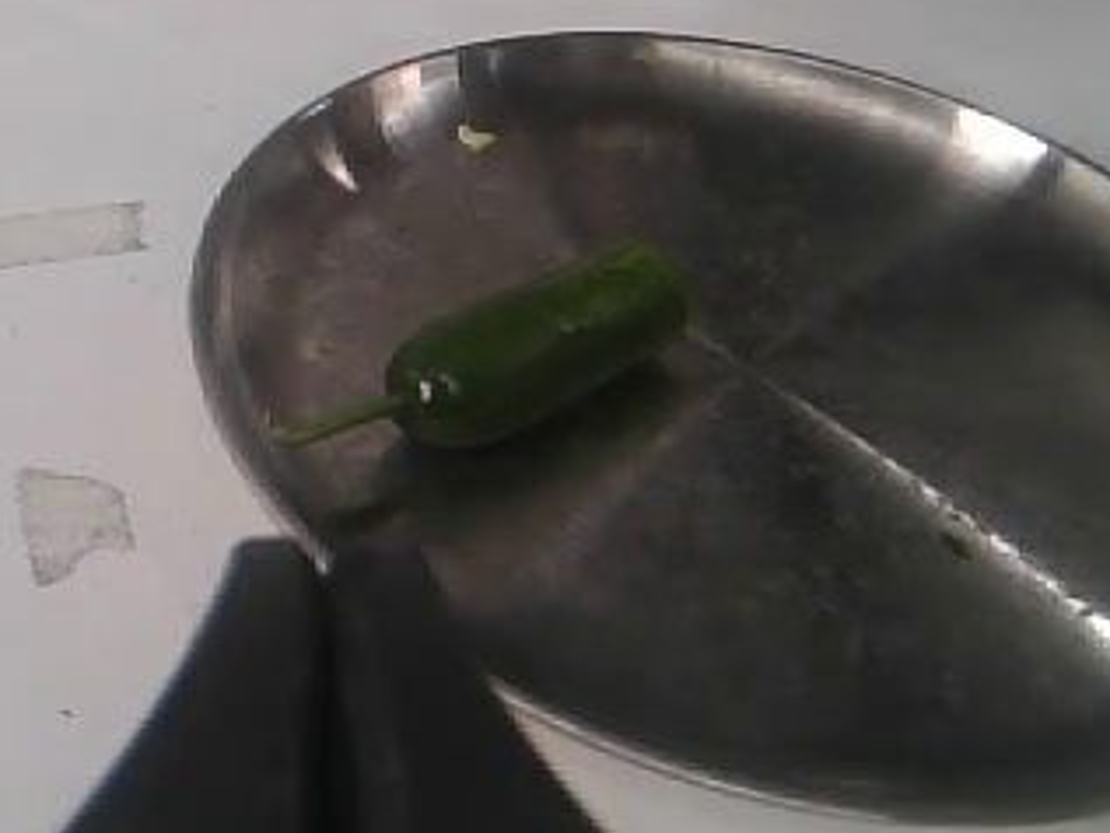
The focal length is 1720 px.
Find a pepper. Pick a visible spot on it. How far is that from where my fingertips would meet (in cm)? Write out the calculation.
Where the fingertips would meet: at (327, 663), depth ≈ 12.0 cm
Pepper: at (530, 351), depth ≈ 35.7 cm
Forward = object depth - fingertip depth = 35.7 - 12.0 = 23.7 cm
Right of the fingertips ≈ 4.5 cm
Down from the fingertips ≈ -0.1 cm
Distance = √(forward² + right² + down²) = √(23.7² + 4.5² + (-0.1)²) = 24.1 cm
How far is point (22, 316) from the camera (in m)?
0.390
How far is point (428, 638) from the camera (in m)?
0.098
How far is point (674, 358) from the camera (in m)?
0.394
